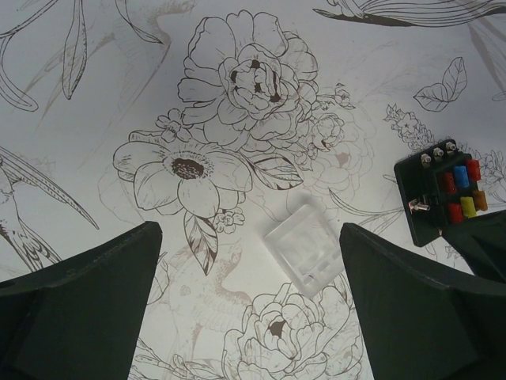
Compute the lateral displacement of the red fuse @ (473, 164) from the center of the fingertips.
right 20.1 cm
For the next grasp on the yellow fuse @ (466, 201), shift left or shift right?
right
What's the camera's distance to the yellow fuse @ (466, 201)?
27.2 cm
